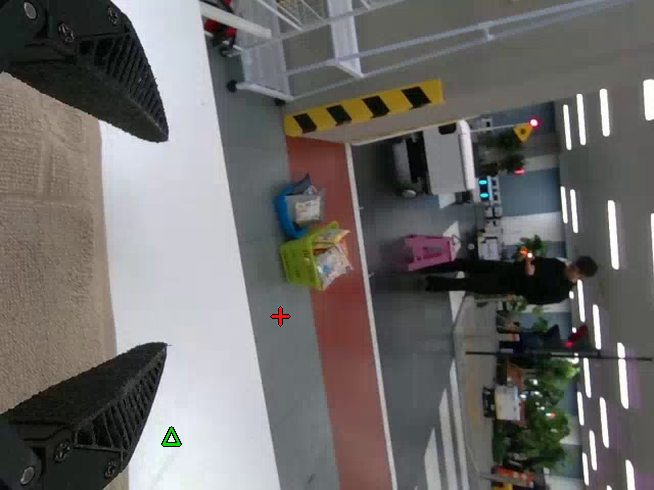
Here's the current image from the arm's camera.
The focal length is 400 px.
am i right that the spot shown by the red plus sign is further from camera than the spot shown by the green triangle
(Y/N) Y
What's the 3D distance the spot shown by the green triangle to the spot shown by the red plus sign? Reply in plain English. roughly 163.1 cm
